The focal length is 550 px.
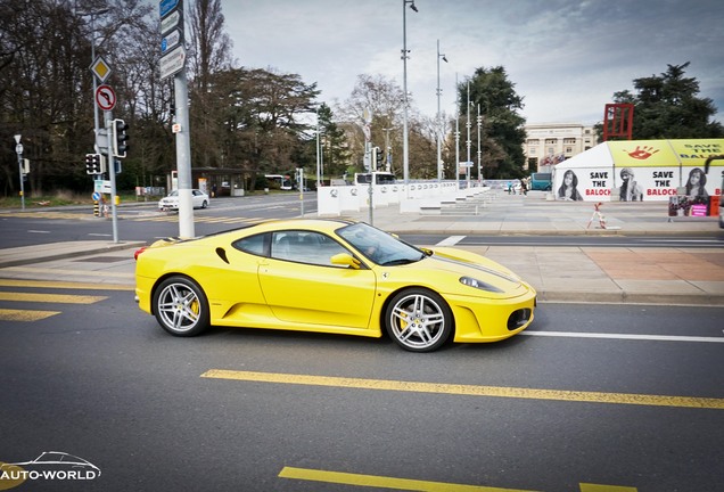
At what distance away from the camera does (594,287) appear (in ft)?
26.6

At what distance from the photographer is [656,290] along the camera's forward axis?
7715 mm

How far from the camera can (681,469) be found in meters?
3.16

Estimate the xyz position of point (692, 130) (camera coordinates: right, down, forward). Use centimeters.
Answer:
(4556, -1592, 7575)

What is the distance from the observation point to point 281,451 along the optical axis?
136 inches

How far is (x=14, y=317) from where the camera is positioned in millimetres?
7121

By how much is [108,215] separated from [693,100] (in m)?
78.0

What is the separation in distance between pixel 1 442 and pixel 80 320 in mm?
3536

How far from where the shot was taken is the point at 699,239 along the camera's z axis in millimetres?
15992

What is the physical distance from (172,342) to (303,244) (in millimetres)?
1784

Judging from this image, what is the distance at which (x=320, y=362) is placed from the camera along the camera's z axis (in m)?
5.20

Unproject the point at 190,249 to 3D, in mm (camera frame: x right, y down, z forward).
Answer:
(-1929, 45, 6191)

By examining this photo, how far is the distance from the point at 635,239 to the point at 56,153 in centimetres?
4324

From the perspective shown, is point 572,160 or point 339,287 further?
point 572,160

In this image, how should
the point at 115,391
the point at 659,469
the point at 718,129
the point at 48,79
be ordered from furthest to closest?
the point at 718,129
the point at 48,79
the point at 115,391
the point at 659,469

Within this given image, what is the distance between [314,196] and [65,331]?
56.9 metres

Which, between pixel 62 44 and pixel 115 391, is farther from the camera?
pixel 62 44

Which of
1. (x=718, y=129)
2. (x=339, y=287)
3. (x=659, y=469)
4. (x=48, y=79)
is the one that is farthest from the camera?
(x=718, y=129)

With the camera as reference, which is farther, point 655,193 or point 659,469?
point 655,193

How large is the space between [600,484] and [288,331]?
3.92 metres

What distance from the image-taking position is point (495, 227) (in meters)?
19.3

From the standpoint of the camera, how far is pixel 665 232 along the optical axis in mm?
17250

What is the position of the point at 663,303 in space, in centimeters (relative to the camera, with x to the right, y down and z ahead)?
(409, 78, 746)
